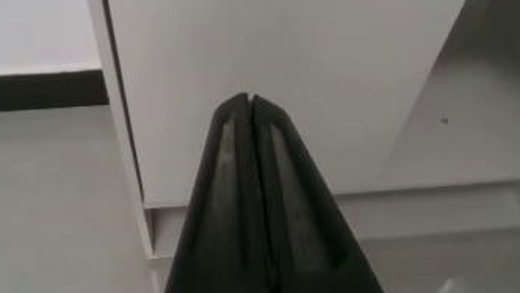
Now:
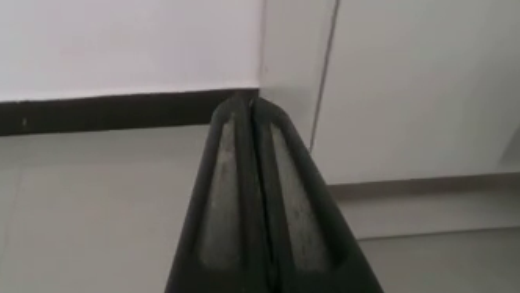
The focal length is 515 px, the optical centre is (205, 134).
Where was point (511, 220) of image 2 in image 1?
[407, 230]
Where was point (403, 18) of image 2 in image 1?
[185, 29]
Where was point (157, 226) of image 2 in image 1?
[4, 230]
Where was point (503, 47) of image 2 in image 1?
[341, 60]
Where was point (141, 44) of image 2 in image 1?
out of view
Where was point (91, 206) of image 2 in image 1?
out of view
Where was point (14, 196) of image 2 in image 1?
out of view
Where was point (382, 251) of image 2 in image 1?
hidden
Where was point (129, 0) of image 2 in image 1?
out of view
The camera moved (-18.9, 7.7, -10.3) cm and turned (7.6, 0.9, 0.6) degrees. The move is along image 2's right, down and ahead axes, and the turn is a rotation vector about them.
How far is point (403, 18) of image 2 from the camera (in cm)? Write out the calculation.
In image 1: (185, 29)
Lens distortion: small
Corrected for the turn = (185, 29) rotated by (-7.6, -0.9, -0.6) degrees = (177, 99)
Parallax in x = 177 - 403 = -226 px
Pixels from centre = 177 - 205 = -28 px
Depth = (focal length × move right - pixels from centre × move ahead) / parallax = (515 × (-18.9) - (-28) × (-10.3)) / (-226) = (-9733.5 - 288.4) / (-226) = -10021.9 / (-226) = 44.3 cm
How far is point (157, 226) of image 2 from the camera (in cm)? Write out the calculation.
In image 1: (4, 230)
Lens distortion: small
Corrected for the turn = (4, 230) rotated by (-7.6, -0.9, -0.6) degrees = (-11, 306)
Parallax in x = -11 - 157 = -168 px
Pixels from centre = -11 - 205 = -216 px
Depth = (focal length × move right - pixels from centre × move ahead) / parallax = (515 × (-18.9) - (-216) × (-10.3)) / (-168) = (-9733.5 - 2224.8) / (-168) = -11958.3 / (-168) = 71.2 cm
